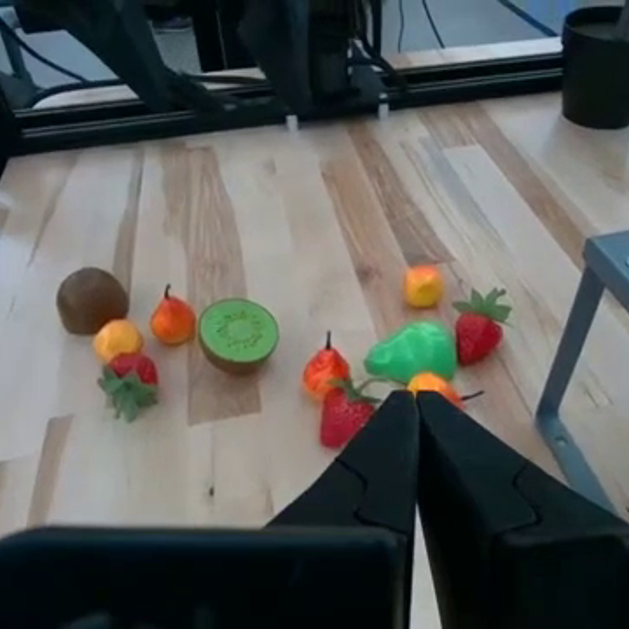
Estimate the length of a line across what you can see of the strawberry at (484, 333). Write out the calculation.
Real size ≈ 4.1 cm
Edges: (481, 295), (486, 356)
Apparent size = √((486 − 481)² + (356 − 295)²) = 61 px
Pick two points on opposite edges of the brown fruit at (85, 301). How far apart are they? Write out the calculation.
Real size ≈ 4.6 cm
Edges: (60, 315), (120, 283)
Apparent size = √((120 − 60)² + (315 − 283)²) = 68 px
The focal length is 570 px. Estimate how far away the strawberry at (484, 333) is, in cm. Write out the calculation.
Distance = focal length × real size ÷ apparent size = 570 × 4.1 ÷ 61 = 38.3 cm
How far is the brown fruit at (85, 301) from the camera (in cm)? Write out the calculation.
Distance = focal length × real size ÷ apparent size = 570 × 4.6 ÷ 68 = 38.6 cm
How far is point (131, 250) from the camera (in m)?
0.49
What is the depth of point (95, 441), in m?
0.35
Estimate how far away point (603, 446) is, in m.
0.34
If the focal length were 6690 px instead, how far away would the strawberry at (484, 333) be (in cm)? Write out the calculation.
Distance = focal length × real size ÷ apparent size = 6690 × 4.1 ÷ 61 = 449.7 cm
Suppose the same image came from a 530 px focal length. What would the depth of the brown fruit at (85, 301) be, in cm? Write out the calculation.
Distance = focal length × real size ÷ apparent size = 530 × 4.6 ÷ 68 = 35.9 cm
